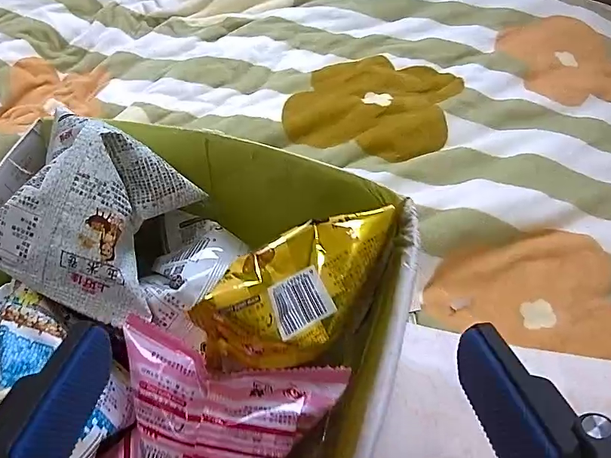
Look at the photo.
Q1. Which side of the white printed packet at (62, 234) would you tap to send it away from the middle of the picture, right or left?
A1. right

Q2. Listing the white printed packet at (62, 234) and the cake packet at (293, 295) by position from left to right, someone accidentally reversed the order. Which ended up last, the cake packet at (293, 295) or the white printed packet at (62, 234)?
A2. the white printed packet

